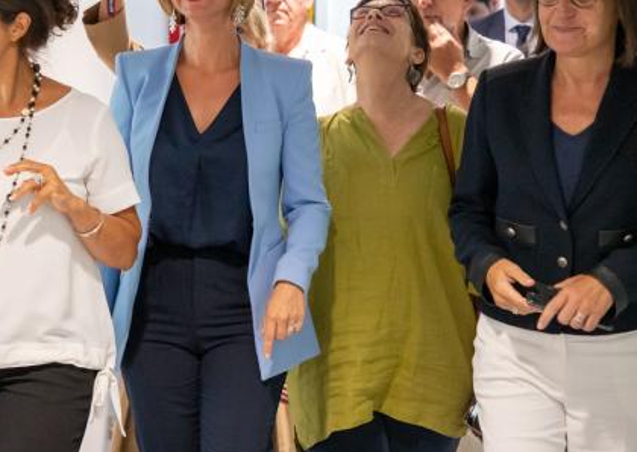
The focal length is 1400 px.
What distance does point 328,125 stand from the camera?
3.30 m

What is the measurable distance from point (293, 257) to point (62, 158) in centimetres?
53

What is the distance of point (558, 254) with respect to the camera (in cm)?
274

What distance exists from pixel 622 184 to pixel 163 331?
39.4 inches

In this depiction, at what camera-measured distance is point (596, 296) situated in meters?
2.62

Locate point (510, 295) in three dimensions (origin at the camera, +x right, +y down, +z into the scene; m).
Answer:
(0.37, 0.13, 2.70)

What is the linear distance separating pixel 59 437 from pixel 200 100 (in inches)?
32.5

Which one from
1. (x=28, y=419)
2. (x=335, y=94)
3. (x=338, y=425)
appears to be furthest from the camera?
(x=335, y=94)

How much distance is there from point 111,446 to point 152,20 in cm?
177

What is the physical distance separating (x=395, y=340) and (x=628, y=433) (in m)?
0.61

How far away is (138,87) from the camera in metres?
3.10

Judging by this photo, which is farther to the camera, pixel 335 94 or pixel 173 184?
pixel 335 94

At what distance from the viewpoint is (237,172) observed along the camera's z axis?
2.99 m

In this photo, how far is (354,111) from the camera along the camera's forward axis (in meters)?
3.27

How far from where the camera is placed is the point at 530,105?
9.25 ft

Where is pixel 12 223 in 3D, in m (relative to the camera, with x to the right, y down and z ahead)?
(-0.58, 0.00, 2.64)

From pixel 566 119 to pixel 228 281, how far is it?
0.78 metres

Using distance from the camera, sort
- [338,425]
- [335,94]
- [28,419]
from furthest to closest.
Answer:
[335,94] > [338,425] > [28,419]

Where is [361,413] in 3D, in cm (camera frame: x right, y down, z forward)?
(10, 42, 314)

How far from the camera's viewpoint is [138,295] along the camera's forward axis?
9.84 feet

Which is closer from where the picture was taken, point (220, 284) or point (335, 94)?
point (220, 284)

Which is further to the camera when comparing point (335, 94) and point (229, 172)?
point (335, 94)

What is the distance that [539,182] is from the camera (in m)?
2.75
